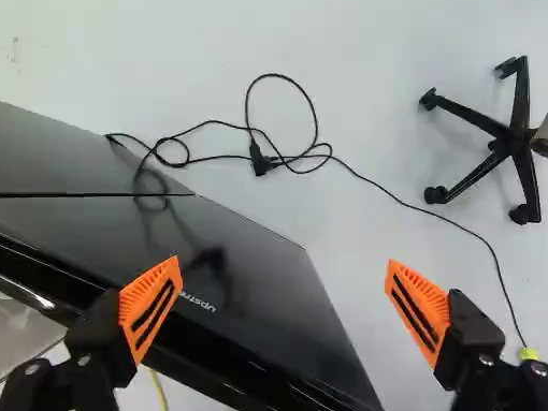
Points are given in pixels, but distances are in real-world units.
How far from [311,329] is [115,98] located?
1105 millimetres

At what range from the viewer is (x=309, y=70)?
3.271ft

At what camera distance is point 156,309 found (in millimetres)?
147

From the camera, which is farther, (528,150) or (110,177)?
(528,150)

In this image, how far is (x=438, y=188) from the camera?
37.65 inches

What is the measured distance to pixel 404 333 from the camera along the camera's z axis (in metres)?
1.02

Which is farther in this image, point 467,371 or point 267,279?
point 267,279

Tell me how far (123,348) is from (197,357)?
118mm

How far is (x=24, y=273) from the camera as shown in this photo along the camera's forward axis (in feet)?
0.70

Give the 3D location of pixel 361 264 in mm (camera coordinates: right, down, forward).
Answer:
(351, 238, 1016)

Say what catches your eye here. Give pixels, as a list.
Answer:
- looped black cable [265, 161]

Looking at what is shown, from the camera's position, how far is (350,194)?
101.0 cm

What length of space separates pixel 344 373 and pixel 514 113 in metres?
1.10

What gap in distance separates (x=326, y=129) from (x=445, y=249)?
2.247 ft

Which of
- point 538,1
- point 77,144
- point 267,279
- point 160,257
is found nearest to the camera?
point 160,257

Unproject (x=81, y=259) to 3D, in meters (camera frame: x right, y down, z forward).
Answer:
(-0.177, 0.050, 0.240)

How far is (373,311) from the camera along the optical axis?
1019 mm

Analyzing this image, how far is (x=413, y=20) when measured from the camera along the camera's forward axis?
0.99 m
